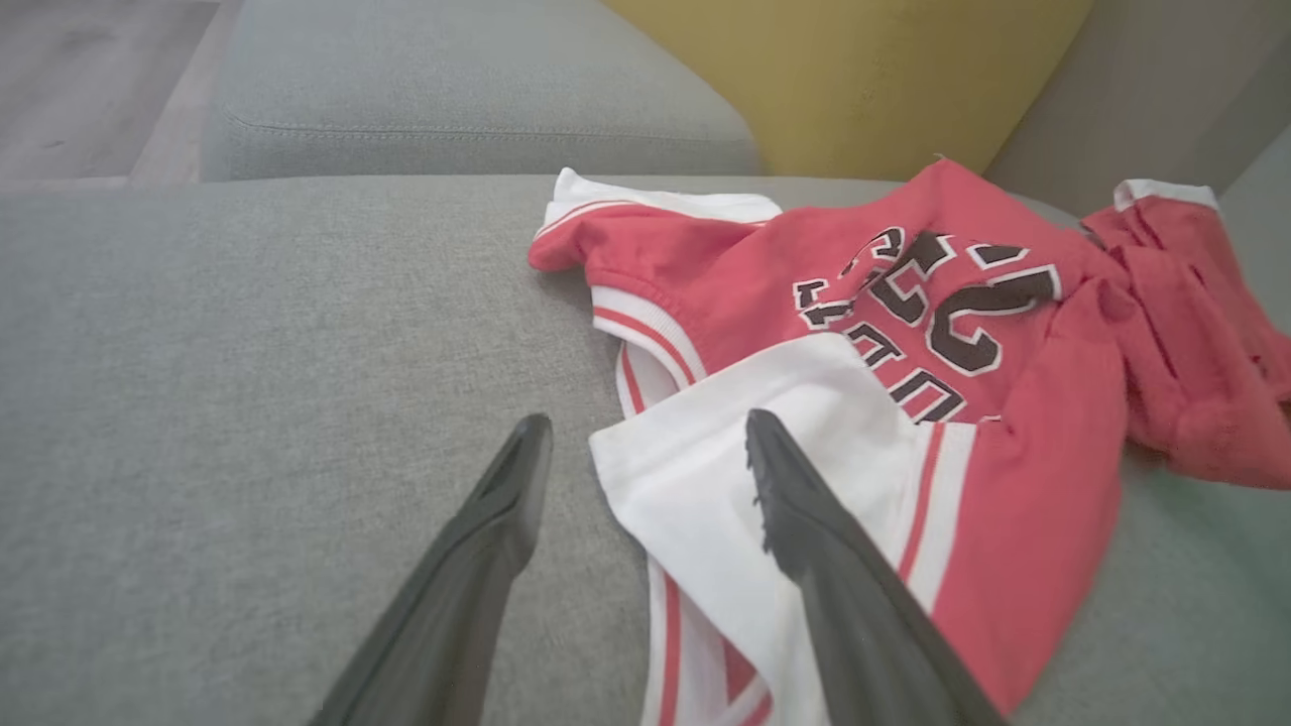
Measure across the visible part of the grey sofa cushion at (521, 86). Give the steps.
Physical size ≈ 50.5 cm
Endpoints: (218, 90), (706, 84)
Size in pixels = √((706 - 218)² + (90 - 84)²) = 488 px
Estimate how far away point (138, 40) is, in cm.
119.8
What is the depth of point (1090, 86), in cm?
56.9
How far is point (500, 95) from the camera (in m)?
0.447
